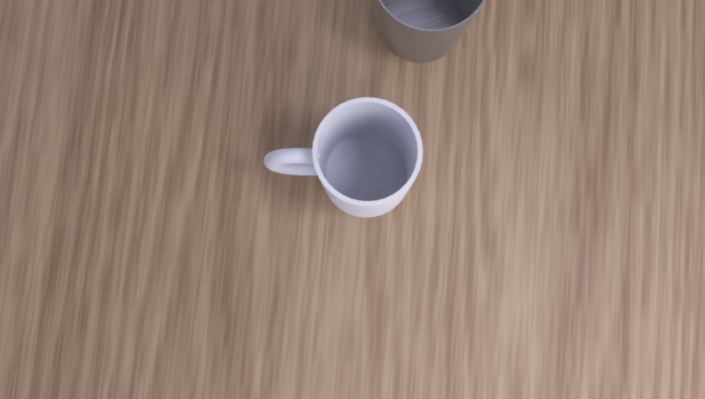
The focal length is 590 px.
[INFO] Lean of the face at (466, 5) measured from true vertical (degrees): 6
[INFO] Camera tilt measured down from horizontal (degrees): 84
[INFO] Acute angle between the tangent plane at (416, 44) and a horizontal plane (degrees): 87
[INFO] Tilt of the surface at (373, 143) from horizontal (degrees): 0
